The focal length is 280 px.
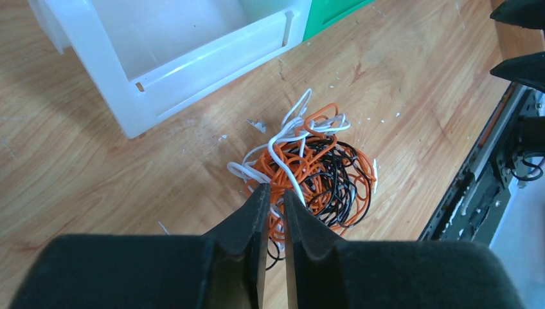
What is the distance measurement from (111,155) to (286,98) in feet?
0.408

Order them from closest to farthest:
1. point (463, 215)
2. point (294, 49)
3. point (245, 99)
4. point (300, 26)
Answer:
point (300, 26) < point (245, 99) < point (294, 49) < point (463, 215)

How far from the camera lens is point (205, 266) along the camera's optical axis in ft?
0.119

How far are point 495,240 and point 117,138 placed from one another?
0.542m

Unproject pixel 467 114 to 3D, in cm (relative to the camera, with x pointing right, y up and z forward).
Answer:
(26.1, 5.9, 37.7)

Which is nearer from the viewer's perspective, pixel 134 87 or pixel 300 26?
pixel 134 87

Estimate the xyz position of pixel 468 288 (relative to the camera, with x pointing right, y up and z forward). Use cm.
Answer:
(2.2, -1.5, 3.1)

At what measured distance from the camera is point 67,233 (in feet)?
0.478

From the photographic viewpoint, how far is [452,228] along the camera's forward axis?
36.7cm

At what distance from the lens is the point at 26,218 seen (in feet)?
0.435

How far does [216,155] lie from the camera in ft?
0.604

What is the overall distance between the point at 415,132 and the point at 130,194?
0.288 m

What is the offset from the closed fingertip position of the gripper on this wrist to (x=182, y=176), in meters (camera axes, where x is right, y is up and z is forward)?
(-0.058, 0.007, 0.023)

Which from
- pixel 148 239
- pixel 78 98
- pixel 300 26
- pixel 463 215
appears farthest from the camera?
pixel 463 215

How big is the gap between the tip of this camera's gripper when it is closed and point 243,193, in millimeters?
53

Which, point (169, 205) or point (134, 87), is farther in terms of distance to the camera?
point (169, 205)

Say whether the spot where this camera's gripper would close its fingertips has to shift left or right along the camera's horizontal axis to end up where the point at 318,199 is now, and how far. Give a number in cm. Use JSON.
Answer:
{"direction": "right", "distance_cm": 2.5}

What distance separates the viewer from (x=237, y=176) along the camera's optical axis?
0.633ft

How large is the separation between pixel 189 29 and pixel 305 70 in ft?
0.306

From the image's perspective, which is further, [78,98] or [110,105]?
[78,98]

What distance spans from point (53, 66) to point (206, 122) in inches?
3.22

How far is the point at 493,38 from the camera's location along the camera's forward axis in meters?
0.417

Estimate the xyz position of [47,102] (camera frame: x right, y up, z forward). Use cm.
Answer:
(-11.4, 2.7, 13.5)

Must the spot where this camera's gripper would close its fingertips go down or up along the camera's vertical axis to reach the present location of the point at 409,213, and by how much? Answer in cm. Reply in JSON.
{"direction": "down", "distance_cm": 4.4}

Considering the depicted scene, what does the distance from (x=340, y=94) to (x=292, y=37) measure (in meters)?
0.090

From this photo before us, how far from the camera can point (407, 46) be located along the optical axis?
0.973 feet

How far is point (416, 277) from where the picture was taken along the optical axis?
3.2 cm
